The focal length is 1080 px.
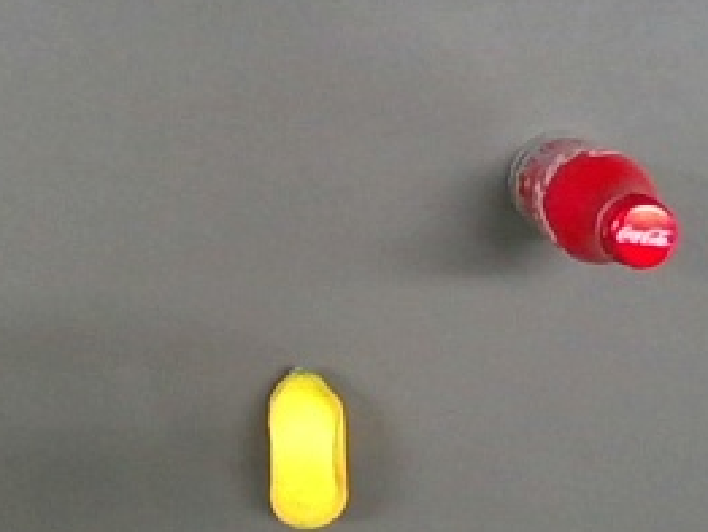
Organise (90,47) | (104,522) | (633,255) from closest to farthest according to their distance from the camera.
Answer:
(633,255) → (90,47) → (104,522)

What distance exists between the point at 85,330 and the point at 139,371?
3.8 centimetres

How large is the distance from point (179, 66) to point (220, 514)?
26.2 centimetres

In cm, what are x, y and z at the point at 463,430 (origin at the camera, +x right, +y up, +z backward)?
(6.4, -9.7, -62.9)

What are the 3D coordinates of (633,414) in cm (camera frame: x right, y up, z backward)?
(16.5, -8.8, -62.9)

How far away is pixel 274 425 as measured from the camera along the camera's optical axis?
1.933 ft

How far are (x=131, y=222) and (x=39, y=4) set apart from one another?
126mm

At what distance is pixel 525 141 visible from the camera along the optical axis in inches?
23.41

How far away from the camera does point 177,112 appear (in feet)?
1.931

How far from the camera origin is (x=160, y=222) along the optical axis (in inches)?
23.66

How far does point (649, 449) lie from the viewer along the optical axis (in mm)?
634

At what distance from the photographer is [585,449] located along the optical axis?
2.078ft

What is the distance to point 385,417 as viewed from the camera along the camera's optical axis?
0.626m

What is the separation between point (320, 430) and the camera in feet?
1.921

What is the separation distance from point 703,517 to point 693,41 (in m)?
0.284

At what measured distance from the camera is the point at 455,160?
1.958 ft

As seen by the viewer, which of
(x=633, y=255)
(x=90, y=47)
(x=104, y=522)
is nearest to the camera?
(x=633, y=255)

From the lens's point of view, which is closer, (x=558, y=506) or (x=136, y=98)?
(x=136, y=98)

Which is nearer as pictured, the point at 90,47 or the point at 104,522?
the point at 90,47

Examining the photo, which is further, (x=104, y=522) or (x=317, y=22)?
(x=104, y=522)

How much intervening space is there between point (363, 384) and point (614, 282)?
0.156 metres

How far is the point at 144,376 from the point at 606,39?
322 millimetres

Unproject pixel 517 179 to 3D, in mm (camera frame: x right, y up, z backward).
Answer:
(88, 46, -573)
